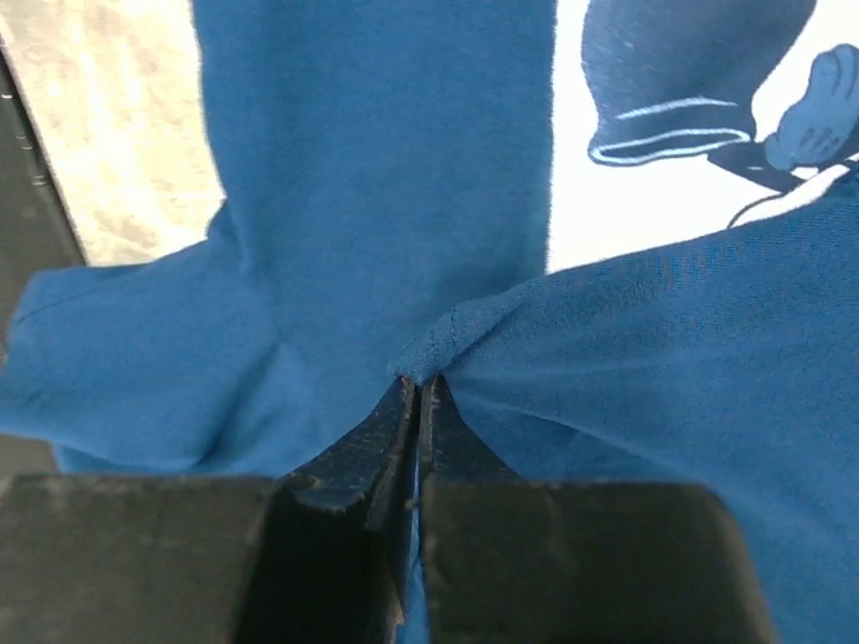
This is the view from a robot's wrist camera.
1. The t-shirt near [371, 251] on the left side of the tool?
Yep
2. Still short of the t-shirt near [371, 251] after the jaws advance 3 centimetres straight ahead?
Yep
